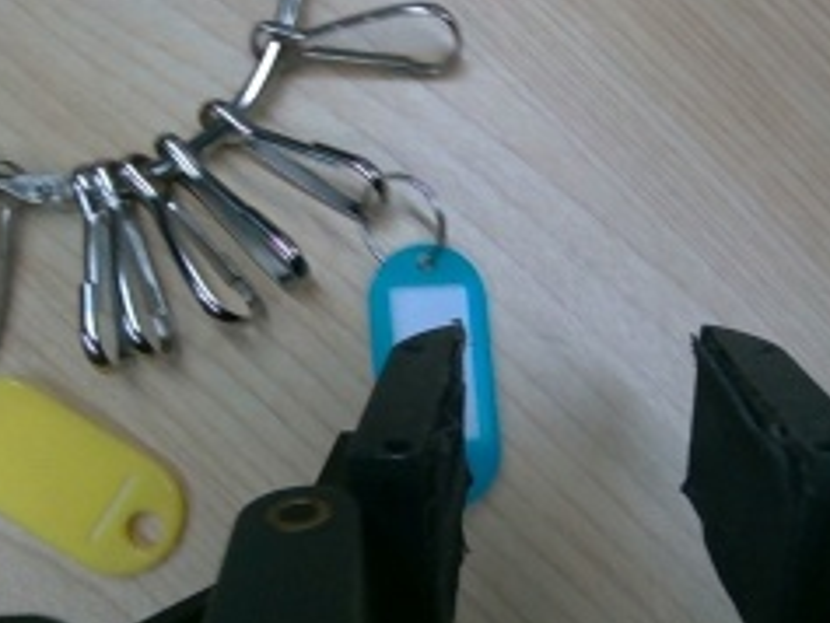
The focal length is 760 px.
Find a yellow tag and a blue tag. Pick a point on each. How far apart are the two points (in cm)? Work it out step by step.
Yellow tag: at (26, 453), depth ≈ 13.6 cm
Blue tag: at (429, 295), depth ≈ 13.9 cm
Difference in the image plane ≈ 7.7 cm
Depth difference = 13.9 - 13.6 = 0.3 cm
Total distance = √(difference in the image plane² + depth difference²) = √(7.7² + 0.3²) = 7.7 cm
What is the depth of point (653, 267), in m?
0.145
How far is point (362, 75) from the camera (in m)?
0.147
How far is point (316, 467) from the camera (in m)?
0.141
